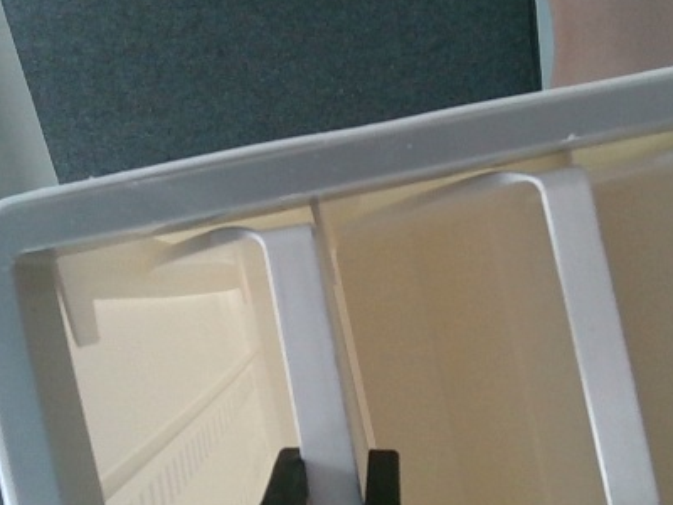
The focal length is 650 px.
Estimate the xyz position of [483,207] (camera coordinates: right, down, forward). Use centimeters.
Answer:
(3.5, -1.1, 15.3)

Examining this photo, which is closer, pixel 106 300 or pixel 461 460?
pixel 461 460

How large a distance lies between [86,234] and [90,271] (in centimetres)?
2.9

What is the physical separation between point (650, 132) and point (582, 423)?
0.072 m

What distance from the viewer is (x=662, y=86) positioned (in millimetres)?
149

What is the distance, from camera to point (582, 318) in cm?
15.1

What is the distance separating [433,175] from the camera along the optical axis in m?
0.150

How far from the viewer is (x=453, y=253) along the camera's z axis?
153 mm

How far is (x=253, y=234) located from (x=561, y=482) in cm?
9.7

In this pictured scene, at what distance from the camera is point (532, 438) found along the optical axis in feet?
0.520

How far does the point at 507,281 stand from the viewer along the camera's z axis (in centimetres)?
15.5

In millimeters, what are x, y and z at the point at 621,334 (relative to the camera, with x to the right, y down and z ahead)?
(67, 19, 148)

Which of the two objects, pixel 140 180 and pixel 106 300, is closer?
pixel 140 180

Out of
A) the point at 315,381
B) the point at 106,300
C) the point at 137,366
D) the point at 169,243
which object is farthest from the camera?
the point at 137,366

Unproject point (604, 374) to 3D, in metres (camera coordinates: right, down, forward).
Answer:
(0.064, 0.029, 0.150)

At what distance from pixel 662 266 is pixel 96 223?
0.133 m

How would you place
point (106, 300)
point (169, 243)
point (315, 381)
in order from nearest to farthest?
1. point (315, 381)
2. point (169, 243)
3. point (106, 300)

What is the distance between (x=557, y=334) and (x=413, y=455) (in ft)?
0.151

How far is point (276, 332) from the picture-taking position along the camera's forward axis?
0.518 feet

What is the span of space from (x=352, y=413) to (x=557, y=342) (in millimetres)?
53

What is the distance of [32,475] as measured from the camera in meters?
0.144

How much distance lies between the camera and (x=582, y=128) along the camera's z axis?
5.86 inches

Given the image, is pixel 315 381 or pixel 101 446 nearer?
pixel 315 381
